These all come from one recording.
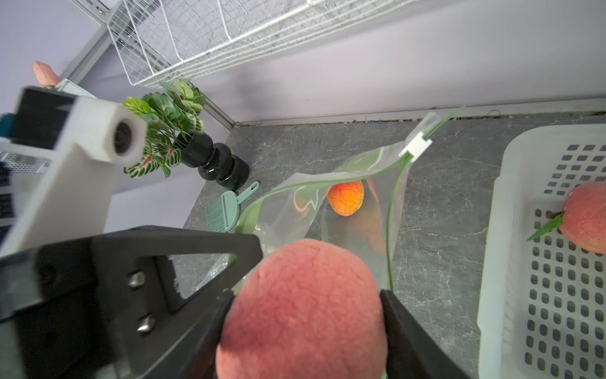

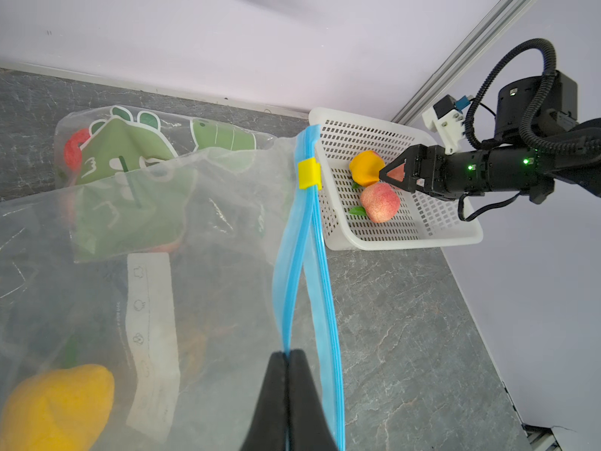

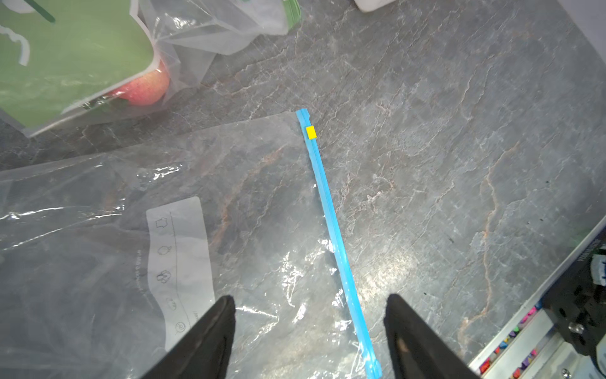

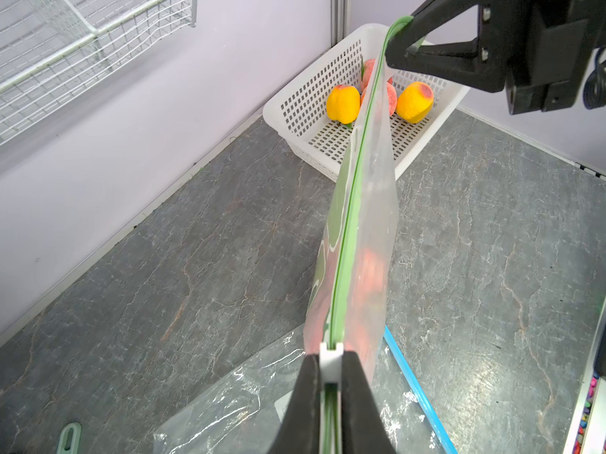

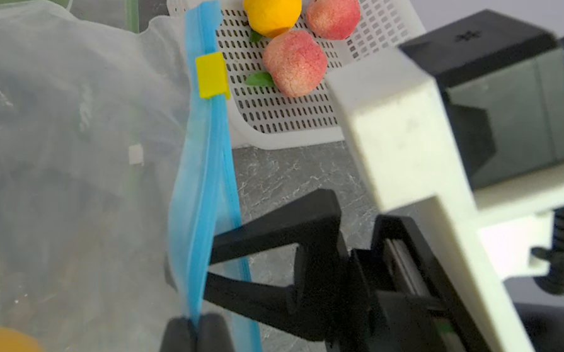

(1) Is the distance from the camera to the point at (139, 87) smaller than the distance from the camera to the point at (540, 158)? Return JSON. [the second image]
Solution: {"estimate": false}
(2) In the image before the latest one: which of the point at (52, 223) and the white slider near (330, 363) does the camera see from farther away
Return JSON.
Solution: {"estimate": "point at (52, 223)"}
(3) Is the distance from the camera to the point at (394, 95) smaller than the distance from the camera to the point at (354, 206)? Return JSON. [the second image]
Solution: {"estimate": false}
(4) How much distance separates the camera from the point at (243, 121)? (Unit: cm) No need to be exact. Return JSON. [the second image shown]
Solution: {"estimate_cm": 52}
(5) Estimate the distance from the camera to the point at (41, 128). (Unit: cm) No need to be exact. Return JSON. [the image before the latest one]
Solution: {"estimate_cm": 38}
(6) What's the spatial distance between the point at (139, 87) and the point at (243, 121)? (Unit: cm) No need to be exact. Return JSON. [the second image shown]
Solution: {"estimate_cm": 20}
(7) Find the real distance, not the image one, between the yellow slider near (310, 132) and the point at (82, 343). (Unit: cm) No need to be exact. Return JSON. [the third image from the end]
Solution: {"estimate_cm": 29}
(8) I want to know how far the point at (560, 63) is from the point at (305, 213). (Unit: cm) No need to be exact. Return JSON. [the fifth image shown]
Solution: {"estimate_cm": 9}
